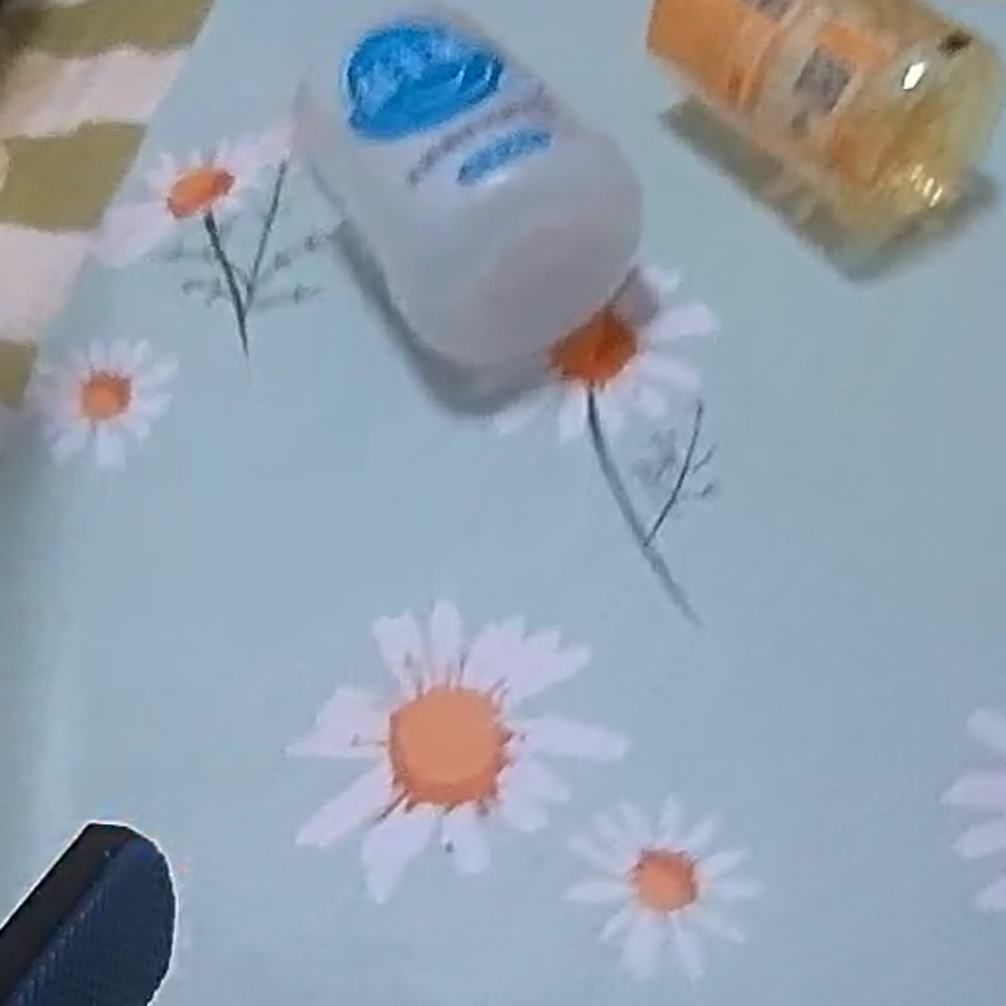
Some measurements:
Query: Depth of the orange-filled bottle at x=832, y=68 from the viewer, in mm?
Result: 248 mm, roughly.
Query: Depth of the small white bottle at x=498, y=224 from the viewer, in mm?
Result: 225 mm, roughly.
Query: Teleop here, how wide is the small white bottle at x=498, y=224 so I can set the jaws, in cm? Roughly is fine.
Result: Maybe 5 cm.
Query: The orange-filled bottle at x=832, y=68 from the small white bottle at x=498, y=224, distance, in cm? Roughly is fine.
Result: Somewhere around 9 cm.
